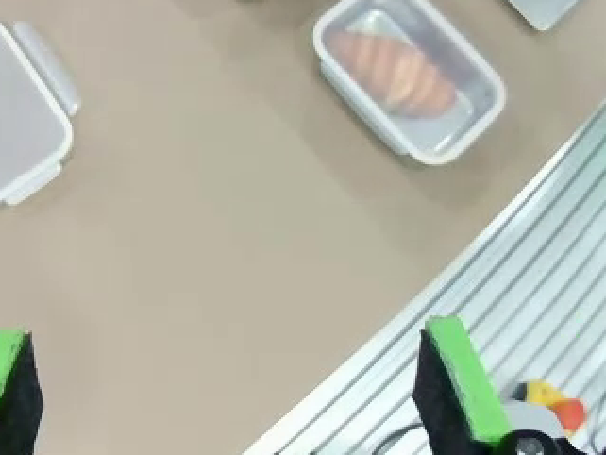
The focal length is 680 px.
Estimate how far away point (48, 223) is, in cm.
65.7
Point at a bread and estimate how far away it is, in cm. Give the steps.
Pixel: (389, 67)
Endpoints: (347, 30), (439, 114)
Apparent size = √((439 - 347)² + (114 - 30)²) = 125 px
True size ≈ 13.4 cm
Distance from the camera = focal length · true size / apparent size = 680 · 13.4 / 125 = 72.9 cm
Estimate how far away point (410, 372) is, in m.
0.772
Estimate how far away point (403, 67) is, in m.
0.690
